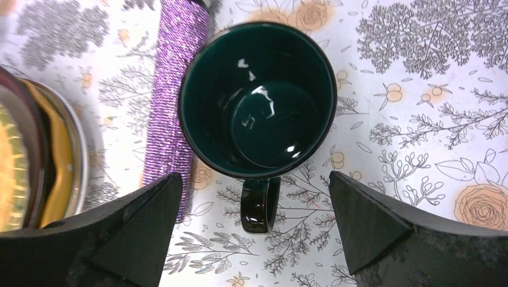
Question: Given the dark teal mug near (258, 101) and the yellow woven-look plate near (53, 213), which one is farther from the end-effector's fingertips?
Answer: The yellow woven-look plate

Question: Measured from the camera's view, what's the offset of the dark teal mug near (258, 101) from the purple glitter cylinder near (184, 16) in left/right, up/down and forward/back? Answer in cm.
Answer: Right by 6.0cm, down by 6.7cm, forward by 1.0cm

